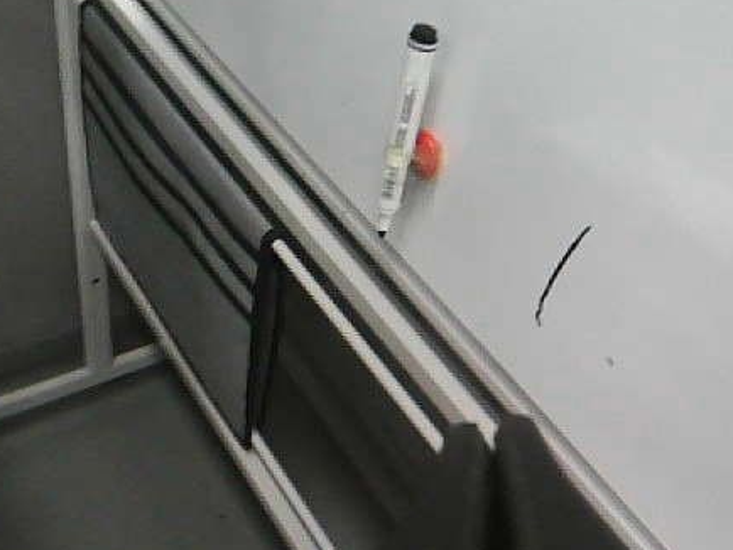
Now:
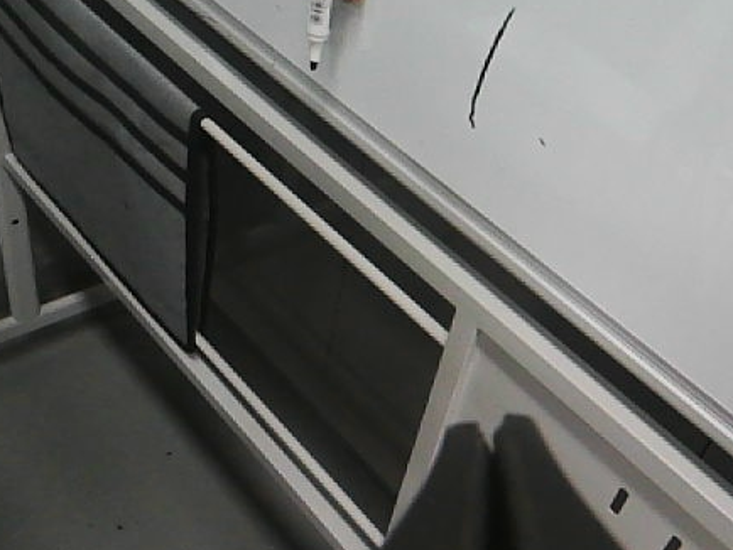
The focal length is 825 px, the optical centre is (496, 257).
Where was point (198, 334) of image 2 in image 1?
[255, 432]
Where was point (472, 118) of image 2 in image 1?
[538, 316]
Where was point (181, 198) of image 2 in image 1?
[248, 308]
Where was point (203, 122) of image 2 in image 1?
[275, 243]
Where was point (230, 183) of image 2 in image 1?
[295, 302]
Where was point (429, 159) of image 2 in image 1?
[492, 342]
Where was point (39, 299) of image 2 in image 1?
[113, 352]
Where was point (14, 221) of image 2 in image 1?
[95, 280]
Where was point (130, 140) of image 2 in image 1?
[204, 244]
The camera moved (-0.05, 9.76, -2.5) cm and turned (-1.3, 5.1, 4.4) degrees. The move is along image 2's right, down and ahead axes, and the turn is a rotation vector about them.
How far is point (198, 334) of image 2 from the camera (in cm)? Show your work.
Same point in image 1: (255, 432)
Lens distortion: small
Without the rotation = (255, 432) rotated by (1.3, -5.1, -4.4) degrees = (188, 439)
Shift in y = 439 - 334 = 105 px
Pixels from centre = 439 - 257 = 182 px
Depth = (focal length × move down - pixels from centre × move ahead) / shift = (825 × 9.76 - 182 × (-2.5)) / 105 = (8052 - (-455)) / 105 = 8507 / 105 = 81.0 cm
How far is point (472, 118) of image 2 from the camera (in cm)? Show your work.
Same point in image 1: (538, 316)
Lens distortion: small
Without the rotation = (538, 316) rotated by (1.3, -5.1, -4.4) degrees = (468, 297)
Shift in y = 297 - 118 = 179 px
Pixels from centre = 297 - 257 = 40 px
Depth = (focal length × move down - pixels from centre × move ahead) / shift = (825 × 9.76 - 40 × (-2.5)) / 179 = (8052 - (-100)) / 179 = 8152 / 179 = 45.5 cm
